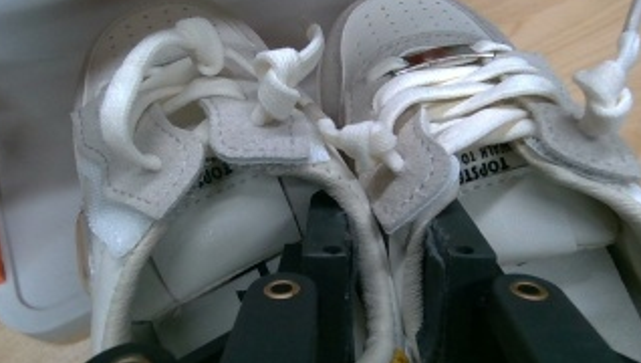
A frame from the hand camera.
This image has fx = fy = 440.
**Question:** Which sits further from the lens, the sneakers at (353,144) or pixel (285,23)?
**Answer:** Pixel (285,23)

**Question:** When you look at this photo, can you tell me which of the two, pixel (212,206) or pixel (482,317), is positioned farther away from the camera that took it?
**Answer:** Pixel (212,206)

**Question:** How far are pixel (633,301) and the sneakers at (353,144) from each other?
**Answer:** Approximately 7.5cm

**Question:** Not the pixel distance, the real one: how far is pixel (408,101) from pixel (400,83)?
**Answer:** Approximately 0.6cm

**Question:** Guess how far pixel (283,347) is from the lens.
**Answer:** Approximately 5.7cm

